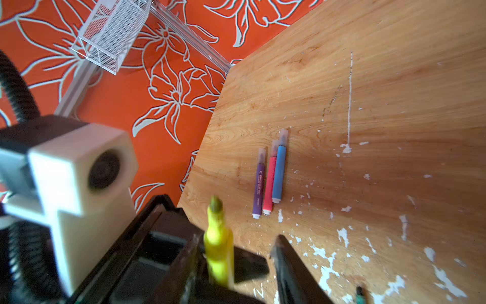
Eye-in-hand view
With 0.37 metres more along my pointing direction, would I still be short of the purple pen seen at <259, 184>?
No
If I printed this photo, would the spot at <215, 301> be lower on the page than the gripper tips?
Yes
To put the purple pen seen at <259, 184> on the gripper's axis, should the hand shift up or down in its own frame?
Down
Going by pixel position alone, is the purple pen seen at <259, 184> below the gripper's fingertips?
No
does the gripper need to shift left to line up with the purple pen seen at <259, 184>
No
